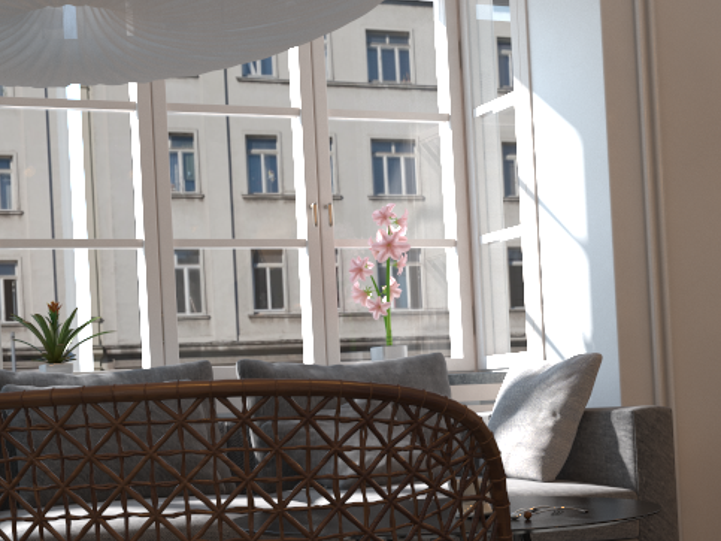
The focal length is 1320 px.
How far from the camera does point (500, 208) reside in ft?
105

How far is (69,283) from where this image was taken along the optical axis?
57098 mm

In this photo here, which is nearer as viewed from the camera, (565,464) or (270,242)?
(565,464)

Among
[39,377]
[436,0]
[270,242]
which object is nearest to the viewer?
[39,377]

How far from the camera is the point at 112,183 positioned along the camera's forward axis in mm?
55439

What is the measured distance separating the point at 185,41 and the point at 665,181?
2.66 m

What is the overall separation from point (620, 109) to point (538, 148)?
1.43 feet

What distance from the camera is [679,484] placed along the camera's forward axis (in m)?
4.82

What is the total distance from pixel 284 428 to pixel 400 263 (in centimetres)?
116

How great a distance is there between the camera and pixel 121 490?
3.78ft

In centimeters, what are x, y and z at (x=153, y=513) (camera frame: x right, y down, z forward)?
(-18, 21, 115)

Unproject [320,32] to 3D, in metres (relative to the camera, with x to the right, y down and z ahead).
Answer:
(-0.09, -0.51, 2.90)

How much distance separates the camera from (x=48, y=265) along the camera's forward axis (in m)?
57.2

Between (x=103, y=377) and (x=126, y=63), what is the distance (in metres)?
1.75

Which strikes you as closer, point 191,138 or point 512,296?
point 512,296

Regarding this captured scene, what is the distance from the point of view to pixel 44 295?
187 ft

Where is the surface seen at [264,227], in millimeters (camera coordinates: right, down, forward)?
(-3990, -1756, 55234)

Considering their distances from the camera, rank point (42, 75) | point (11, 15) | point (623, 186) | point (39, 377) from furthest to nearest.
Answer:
1. point (623, 186)
2. point (39, 377)
3. point (42, 75)
4. point (11, 15)

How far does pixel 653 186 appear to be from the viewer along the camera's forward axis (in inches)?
195

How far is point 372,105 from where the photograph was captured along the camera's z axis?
55.7m

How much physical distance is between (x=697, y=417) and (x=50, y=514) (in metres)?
2.49

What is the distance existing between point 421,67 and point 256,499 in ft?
173

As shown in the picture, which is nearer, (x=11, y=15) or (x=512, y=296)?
(x=11, y=15)
